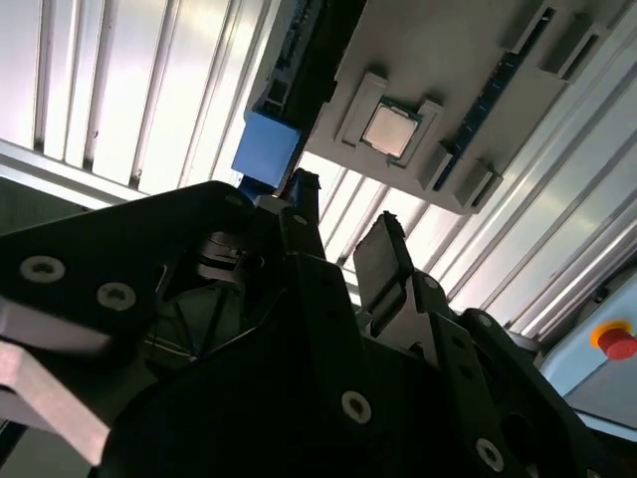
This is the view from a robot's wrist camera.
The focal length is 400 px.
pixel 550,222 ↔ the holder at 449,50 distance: 19 cm
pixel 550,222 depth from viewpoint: 36 cm
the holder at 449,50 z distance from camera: 27 cm
